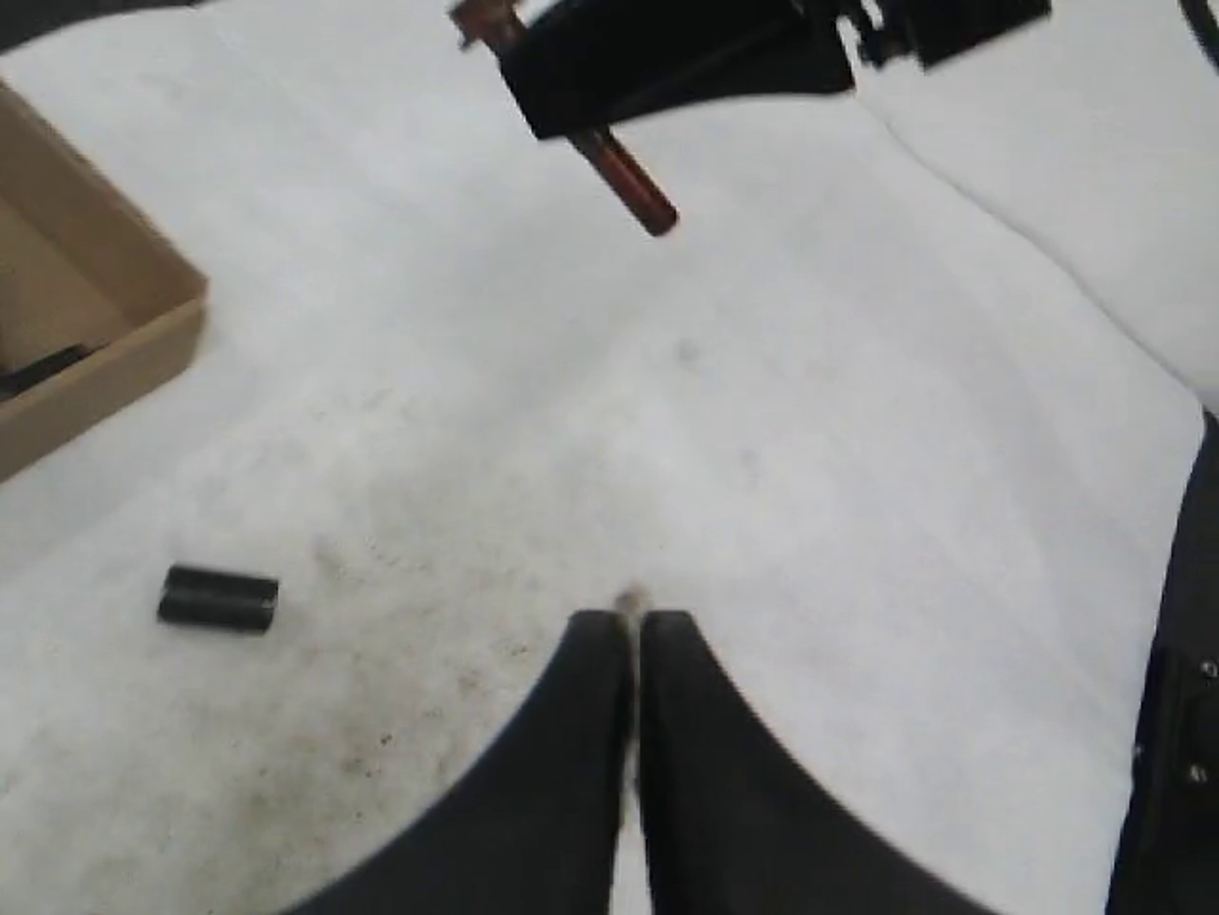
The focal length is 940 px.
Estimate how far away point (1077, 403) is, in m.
0.59
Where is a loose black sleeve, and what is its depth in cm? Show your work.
Position in the image: (219, 601)
Opposite edges: (214, 627), (221, 573)
Size in the image = sqrt((221 - 214)^2 + (627 - 573)^2) = 54 px
True size ≈ 1.8 cm
Depth = focal length * true size / size in the image = 940 * 1.8 / 54 = 31.3 cm
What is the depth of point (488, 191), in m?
0.48
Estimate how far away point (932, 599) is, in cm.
45.4
